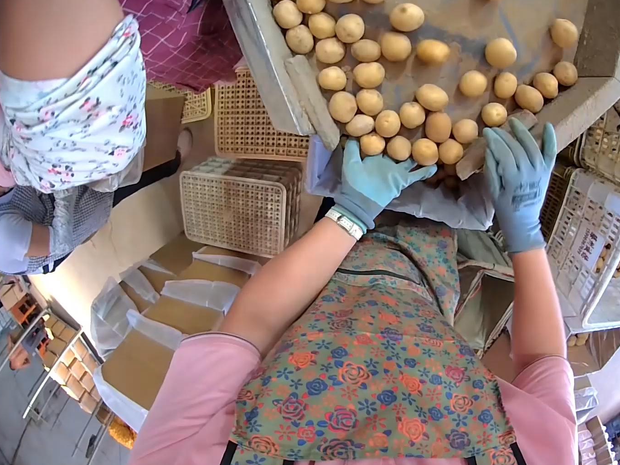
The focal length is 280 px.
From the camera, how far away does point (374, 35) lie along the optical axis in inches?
13.99

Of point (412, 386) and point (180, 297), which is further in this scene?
point (180, 297)

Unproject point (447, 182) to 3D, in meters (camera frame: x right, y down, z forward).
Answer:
(0.432, -0.161, 0.813)

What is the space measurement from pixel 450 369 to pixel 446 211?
425mm

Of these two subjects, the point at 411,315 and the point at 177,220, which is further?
the point at 177,220

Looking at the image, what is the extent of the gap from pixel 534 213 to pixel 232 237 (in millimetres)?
1154

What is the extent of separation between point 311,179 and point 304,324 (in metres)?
0.37

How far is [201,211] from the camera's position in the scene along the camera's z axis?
1.21 metres

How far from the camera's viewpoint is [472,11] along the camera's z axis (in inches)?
10.66

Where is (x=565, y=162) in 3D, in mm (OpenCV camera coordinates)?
(756, -217, 569)

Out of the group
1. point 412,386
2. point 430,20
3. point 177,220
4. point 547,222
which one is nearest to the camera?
point 412,386

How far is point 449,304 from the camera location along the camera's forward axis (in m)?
0.52

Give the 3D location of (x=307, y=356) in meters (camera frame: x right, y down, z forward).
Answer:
(-0.005, 0.124, 0.264)

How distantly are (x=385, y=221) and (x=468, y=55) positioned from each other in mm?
502

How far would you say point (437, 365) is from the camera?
0.25m

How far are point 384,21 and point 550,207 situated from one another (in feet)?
2.55

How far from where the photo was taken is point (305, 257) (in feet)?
1.31

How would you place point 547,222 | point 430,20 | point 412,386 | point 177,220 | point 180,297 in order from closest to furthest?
1. point 412,386
2. point 430,20
3. point 547,222
4. point 180,297
5. point 177,220

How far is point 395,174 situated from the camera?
0.44 metres

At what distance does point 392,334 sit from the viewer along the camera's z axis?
0.30 meters

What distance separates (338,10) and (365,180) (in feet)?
0.92

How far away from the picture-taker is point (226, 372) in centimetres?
25.9
